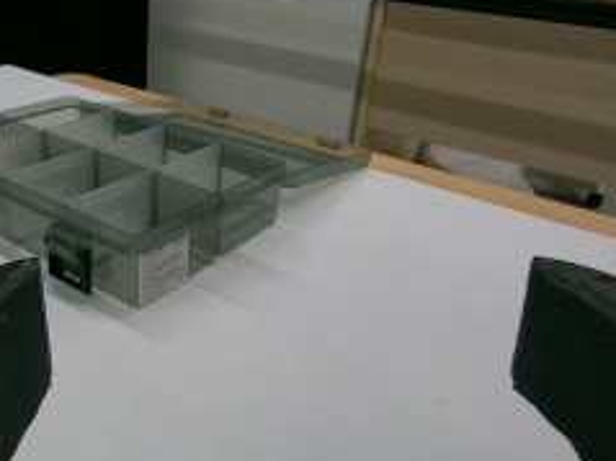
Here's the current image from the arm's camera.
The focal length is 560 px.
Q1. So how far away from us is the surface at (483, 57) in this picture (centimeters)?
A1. around 133.8cm

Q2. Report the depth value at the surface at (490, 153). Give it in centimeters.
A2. around 140.6cm

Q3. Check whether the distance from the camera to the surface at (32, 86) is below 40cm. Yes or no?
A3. no

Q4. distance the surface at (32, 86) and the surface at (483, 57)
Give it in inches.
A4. around 41.5in

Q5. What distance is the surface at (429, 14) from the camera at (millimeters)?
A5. around 1357mm

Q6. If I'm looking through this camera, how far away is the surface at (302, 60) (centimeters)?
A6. around 154.8cm

